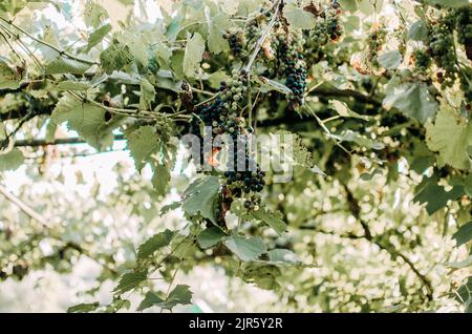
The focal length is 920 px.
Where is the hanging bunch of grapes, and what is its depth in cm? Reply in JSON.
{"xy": [236, 133], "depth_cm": 132.5}
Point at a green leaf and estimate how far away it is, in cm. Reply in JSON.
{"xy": [85, 121], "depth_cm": 150.8}
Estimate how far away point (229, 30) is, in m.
1.553
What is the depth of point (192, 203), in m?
1.360
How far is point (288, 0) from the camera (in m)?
1.464
